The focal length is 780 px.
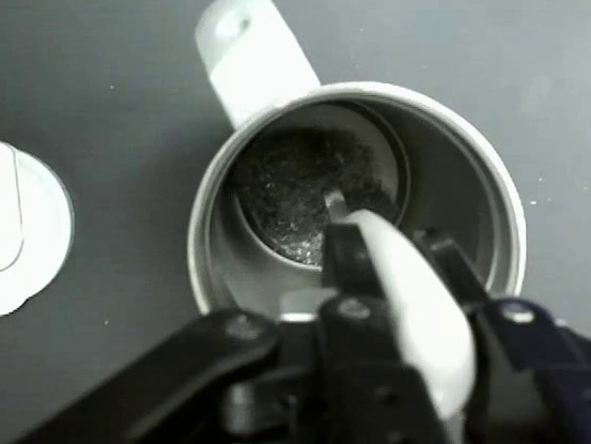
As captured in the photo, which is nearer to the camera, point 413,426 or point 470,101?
point 413,426

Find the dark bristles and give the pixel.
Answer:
(300,184)

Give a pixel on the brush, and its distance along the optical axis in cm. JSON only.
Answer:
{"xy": [424, 317], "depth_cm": 13.2}

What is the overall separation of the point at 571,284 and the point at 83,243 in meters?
0.271

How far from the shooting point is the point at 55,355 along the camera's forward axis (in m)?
0.446

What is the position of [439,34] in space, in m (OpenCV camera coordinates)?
(0.079, -0.103, 0.431)

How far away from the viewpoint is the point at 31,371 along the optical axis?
1.465 feet

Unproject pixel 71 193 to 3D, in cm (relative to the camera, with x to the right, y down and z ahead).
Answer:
(-12.8, -1.7, 44.0)

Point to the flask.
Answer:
(454, 168)

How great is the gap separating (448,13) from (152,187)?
0.190 meters

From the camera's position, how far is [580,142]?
0.433m

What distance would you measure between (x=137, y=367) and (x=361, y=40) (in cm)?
34.9

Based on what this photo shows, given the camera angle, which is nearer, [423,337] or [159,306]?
[423,337]

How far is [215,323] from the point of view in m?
0.121

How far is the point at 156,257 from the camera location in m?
0.441

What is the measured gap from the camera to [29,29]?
0.436 meters

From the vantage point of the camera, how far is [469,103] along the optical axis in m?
0.433

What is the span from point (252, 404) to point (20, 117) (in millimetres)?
364

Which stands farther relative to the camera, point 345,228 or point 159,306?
point 159,306

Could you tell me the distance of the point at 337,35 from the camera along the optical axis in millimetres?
432
